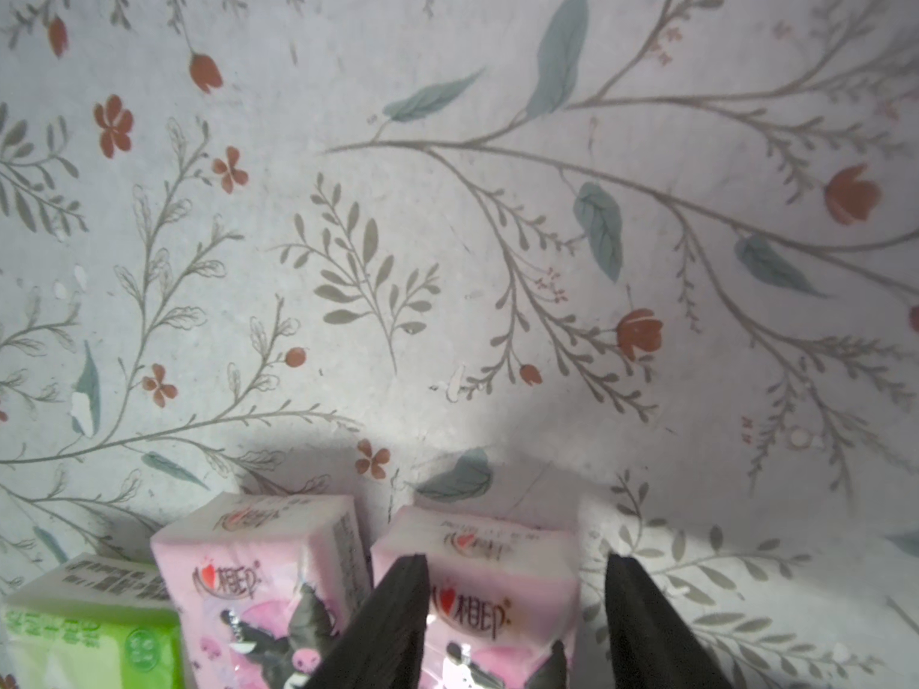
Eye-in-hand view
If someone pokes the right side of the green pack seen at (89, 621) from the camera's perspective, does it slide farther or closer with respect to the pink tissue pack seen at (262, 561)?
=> farther
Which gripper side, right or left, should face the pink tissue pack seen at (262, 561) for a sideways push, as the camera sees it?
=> left
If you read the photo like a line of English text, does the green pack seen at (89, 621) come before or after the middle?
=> before
